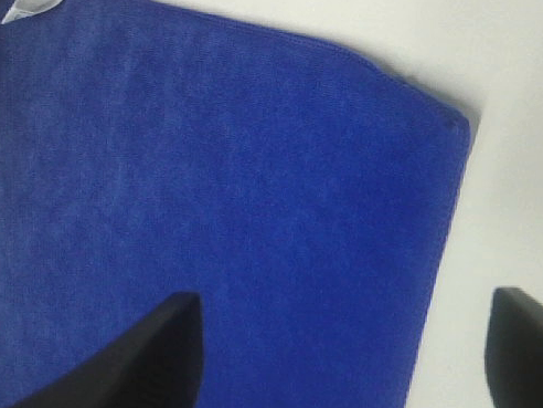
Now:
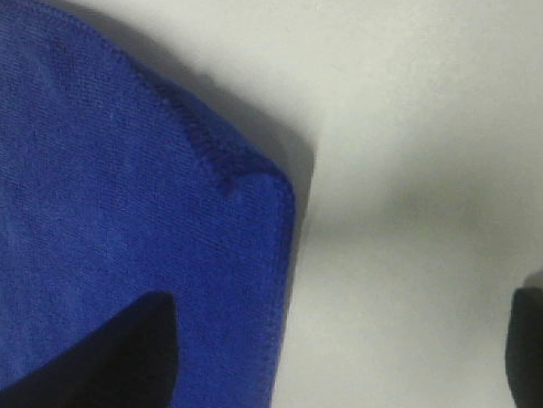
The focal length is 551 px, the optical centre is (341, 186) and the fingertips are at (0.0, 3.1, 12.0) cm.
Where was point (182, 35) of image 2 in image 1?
[399, 54]
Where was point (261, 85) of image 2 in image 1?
[450, 78]
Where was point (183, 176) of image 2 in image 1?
[390, 136]
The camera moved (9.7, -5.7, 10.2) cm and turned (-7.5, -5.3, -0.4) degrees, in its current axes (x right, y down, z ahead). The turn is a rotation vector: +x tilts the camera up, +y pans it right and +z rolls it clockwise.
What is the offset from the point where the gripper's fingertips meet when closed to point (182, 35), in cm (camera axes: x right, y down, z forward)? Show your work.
Match in image 1: (399, 54)
Lens distortion: small
Without the rotation = (399, 54) rotated by (7.5, 5.3, 0.4) degrees = (456, -27)
Parallax in x = 456 - 182 = 274 px
Pixels from centre = 456 - 341 = 115 px
Depth = (focal length * move right - pixels from centre * move ahead) / parallax = (551 * 9.7 - 115 * 10.2) / 274 = (5344.7 - 1173) / 274 = 4171.7 / 274 = 15.2 cm
Right of the camera = (x - centre x) * depth / focal length = (182 - 341) * 15.2 / 551 = -4.4 cm
Down from the camera = (y - centre y) * depth / focal length = (35 - 186) * 15.2 / 551 = -4.2 cm
Offset = (right, down, depth) - fingertips = (-4.4, -4.2, 15.2) - (0.0, 3.1, 12.0) = (-4.4, -7.3, 3.2) cm
If I closed now, would that point be between the fingertips? no
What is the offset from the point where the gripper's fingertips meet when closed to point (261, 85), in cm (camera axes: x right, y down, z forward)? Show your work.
Match in image 1: (450, 78)
Lens distortion: small
Without the rotation = (450, 78) rotated by (7.5, 5.3, 0.4) degrees = (510, -2)
Parallax in x = 510 - 261 = 249 px
Pixels from centre = 510 - 341 = 169 px
Depth = (focal length * move right - pixels from centre * move ahead) / parallax = (551 * 9.7 - 169 * 10.2) / 249 = (5344.7 - 1723.8) / 249 = 3620.9 / 249 = 14.5 cm
Right of the camera = (x - centre x) * depth / focal length = (261 - 341) * 14.5 / 551 = -2.1 cm
Down from the camera = (y - centre y) * depth / focal length = (85 - 186) * 14.5 / 551 = -2.7 cm
Offset = (right, down, depth) - fingertips = (-2.1, -2.7, 14.5) - (0.0, 3.1, 12.0) = (-2.1, -5.8, 2.5) cm
If I closed now, would that point be between the fingertips? no
